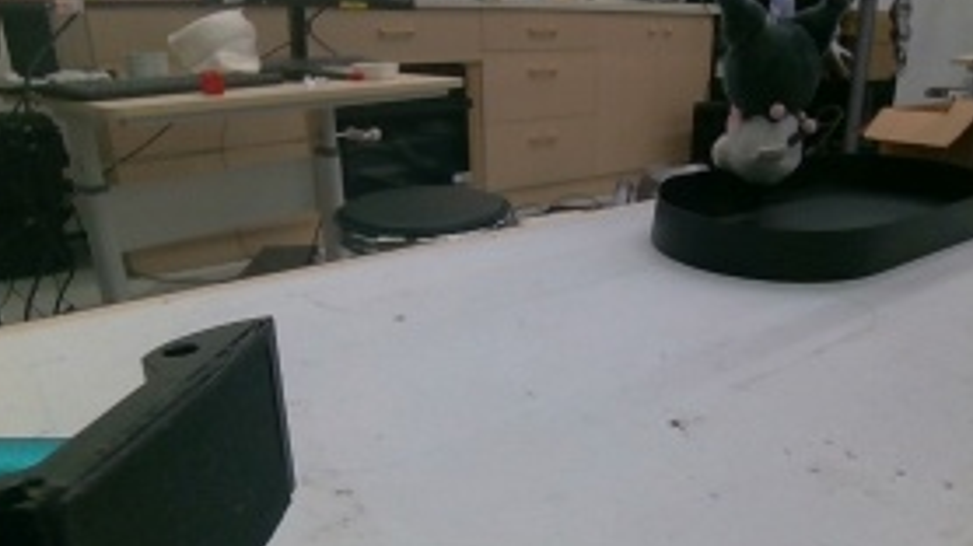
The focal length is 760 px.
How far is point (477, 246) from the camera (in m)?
0.48
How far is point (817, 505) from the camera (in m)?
0.23
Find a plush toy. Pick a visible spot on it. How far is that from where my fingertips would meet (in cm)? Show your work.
Where the fingertips would meet: pixel (639, 361), depth ≈ 11.4 cm
Plush toy: pixel (778, 47), depth ≈ 48.5 cm
Ahead = object depth - fingertip depth = 48.5 - 11.4 = 37.1 cm
Right of the fingertips ≈ 12.1 cm
Down from the fingertips ≈ -17.6 cm
Distance = √(ahead² + right² + down²) = √(37.1² + 12.1² + (-17.6)²) = 42.8 cm
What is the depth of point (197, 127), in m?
1.94
